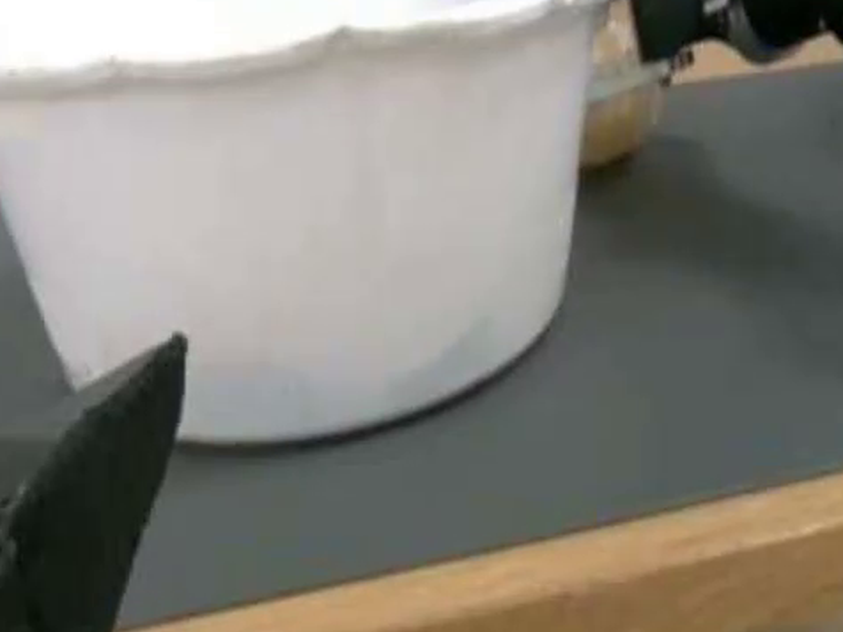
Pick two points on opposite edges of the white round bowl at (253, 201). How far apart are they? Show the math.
Real size ≈ 17.5 cm
Edges: (10, 228), (575, 166)
Apparent size = √((575 - 10)² + (228 - 166)²) = 568 px
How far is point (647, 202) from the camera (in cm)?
41.3
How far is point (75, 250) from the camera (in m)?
0.24
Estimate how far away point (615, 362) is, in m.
0.29
